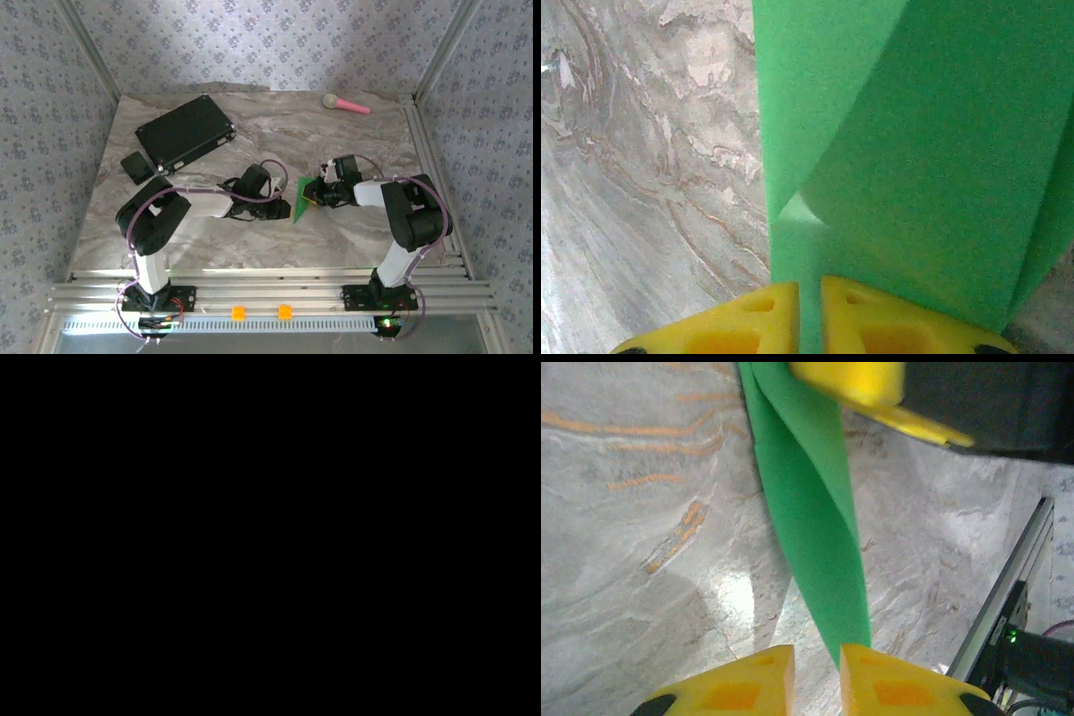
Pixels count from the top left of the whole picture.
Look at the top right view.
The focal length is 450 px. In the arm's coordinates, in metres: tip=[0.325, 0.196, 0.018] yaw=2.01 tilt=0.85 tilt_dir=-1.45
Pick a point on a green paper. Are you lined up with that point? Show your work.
Green paper: pixel (952, 121)
Going straight down, the gripper lands at: (829, 291)
Offset right in the picture: about 0.029 m
Offset up in the picture: about 0.041 m
Picture right, in the arm's axes = (cos(yaw), sin(yaw)) = (cos(2.01), sin(2.01)) = (-0.425, 0.905)
Picture up, in the arm's axes = (-sin(yaw), cos(yaw)) = (-0.905, -0.425)
Move = offset right * picture right + offset up * picture up = 0.029 * (-0.425, 0.905) + 0.041 * (-0.905, -0.425) = (-0.049, 0.009) m
Goal = tip + move = (0.325, 0.196) + (-0.049, 0.009) = (0.276, 0.205) m
Length of the move = sqrt((-0.049)^2 + 0.009^2) = 0.050 m
Lined up (within 0.02 m)? 0.050 >= 0.02, so no
